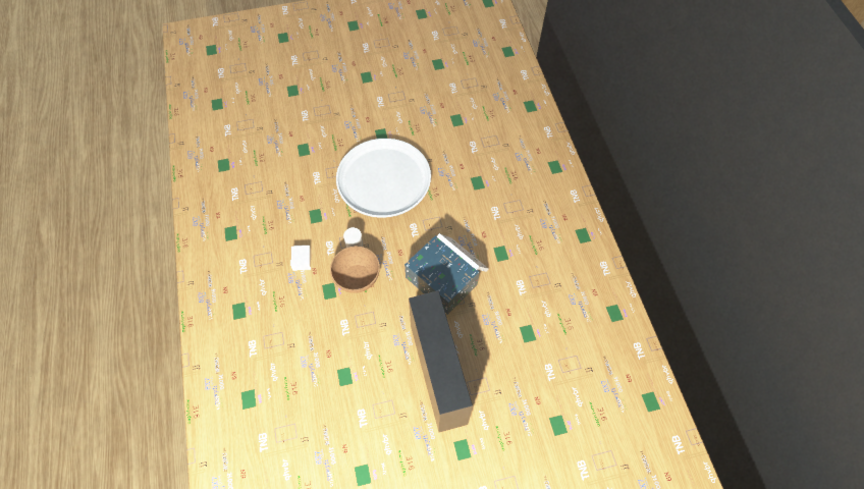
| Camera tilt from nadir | 28° |
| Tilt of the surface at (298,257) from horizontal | 0° |
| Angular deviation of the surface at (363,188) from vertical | 90° |
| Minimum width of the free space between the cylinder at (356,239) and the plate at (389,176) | 4.5 centimeters |
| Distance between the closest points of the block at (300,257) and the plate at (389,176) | 11.7 centimeters |
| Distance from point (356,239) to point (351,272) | 6.4 centimeters |
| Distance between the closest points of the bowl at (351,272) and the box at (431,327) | 9.8 centimeters |
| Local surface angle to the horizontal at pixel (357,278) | 0° |
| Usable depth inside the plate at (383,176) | 1.3 centimeters |
